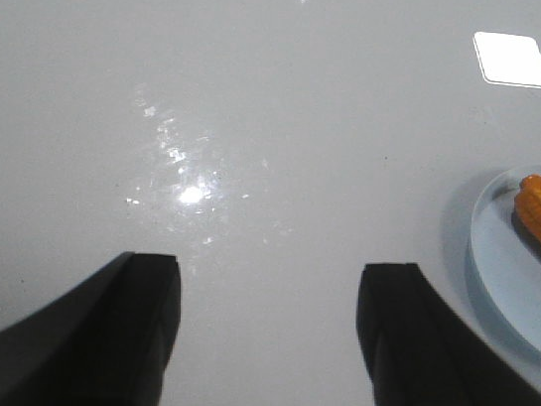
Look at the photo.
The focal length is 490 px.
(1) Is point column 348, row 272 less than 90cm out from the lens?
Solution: yes
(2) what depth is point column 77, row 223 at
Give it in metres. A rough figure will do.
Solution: about 0.38m
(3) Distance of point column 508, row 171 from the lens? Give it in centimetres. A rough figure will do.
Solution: about 43cm
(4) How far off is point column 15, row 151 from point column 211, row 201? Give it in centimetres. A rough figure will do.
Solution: about 16cm
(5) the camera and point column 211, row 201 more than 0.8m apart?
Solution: no
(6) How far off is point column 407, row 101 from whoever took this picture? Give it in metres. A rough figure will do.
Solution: about 0.48m
